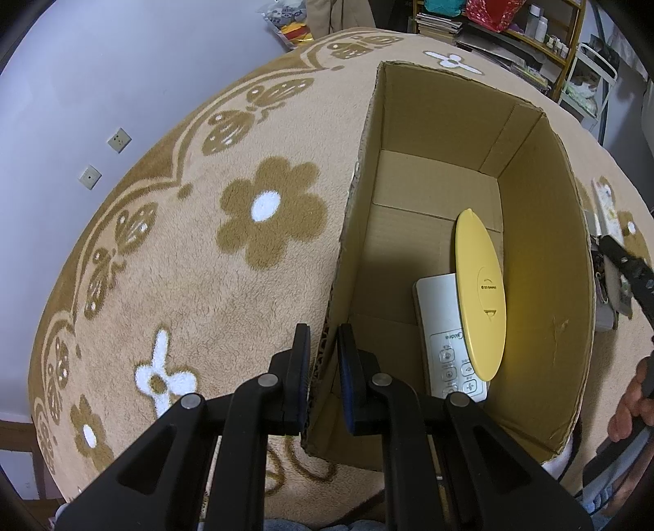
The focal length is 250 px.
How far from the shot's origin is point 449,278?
0.579ft

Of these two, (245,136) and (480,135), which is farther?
(245,136)

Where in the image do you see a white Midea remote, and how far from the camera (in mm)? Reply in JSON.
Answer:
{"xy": [446, 339], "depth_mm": 160}

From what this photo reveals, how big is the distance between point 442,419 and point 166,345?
0.240 metres

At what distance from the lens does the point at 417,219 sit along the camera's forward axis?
0.208m

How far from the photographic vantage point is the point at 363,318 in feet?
0.624

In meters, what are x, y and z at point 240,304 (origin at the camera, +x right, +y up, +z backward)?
(-0.071, -0.032, -0.208)

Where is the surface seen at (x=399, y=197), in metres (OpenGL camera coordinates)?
(0.069, 0.063, -0.215)

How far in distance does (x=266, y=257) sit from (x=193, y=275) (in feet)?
0.255

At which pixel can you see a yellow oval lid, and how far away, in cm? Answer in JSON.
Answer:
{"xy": [480, 294], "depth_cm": 16.5}

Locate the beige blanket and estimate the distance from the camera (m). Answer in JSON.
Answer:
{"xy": [196, 253], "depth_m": 0.229}

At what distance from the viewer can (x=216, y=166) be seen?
0.879ft

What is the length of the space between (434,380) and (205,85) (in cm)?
125.3

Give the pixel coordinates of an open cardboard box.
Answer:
[544, 229]

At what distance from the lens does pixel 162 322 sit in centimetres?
21.2

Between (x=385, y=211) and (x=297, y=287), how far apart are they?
10.0cm

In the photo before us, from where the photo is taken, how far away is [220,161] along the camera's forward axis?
27.0cm

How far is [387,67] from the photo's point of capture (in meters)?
0.137

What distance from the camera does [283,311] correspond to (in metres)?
0.201

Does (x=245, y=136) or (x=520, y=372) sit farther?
(x=245, y=136)
